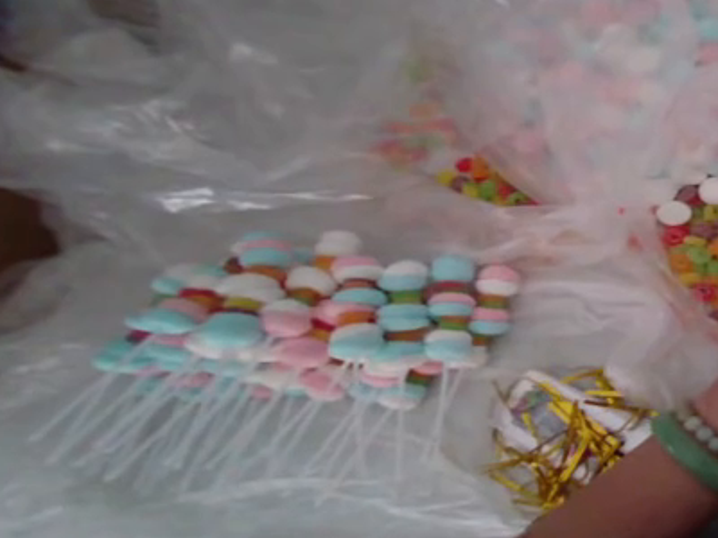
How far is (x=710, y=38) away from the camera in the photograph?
0.982ft

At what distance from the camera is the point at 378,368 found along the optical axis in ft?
1.430

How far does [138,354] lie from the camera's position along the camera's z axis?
0.510m

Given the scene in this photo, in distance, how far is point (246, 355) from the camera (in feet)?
1.491

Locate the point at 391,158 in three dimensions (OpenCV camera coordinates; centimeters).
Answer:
(1.7, -11.8, 53.3)

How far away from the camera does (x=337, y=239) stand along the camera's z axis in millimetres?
476

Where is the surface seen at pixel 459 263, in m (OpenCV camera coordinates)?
(0.056, -0.004, 0.431)

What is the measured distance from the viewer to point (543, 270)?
414mm

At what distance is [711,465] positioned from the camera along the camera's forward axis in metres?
0.248

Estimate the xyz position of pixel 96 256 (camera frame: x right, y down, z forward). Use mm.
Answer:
(-155, -15, 566)

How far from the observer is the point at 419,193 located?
44.8cm

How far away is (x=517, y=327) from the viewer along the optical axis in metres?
0.420
